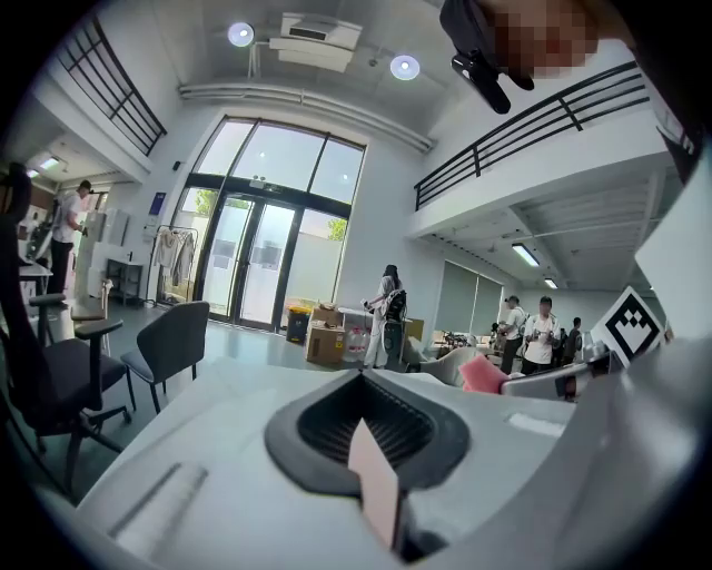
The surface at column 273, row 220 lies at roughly two hundred seventy-one centimetres from the camera.
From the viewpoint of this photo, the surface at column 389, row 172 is three hundred seven centimetres away.
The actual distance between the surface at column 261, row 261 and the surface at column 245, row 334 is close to one hundred twenty-five centimetres.
